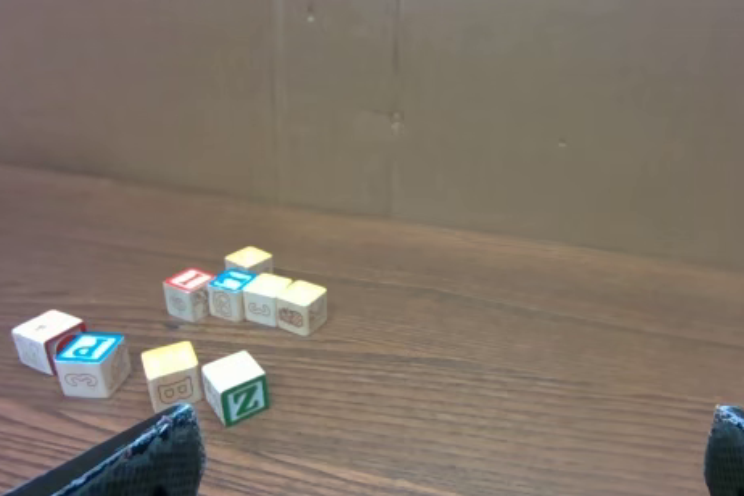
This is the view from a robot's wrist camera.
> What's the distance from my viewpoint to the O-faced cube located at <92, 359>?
13.1 inches
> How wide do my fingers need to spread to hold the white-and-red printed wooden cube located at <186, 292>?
1.3 inches
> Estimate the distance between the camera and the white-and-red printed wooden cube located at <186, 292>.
16.3 inches
